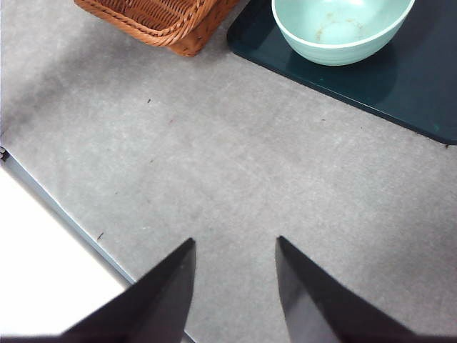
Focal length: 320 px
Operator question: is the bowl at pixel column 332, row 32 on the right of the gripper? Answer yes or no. yes
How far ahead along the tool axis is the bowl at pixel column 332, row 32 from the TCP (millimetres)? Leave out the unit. 253
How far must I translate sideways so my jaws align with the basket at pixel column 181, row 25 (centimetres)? 5.1 left
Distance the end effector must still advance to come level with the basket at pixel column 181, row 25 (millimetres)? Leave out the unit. 239
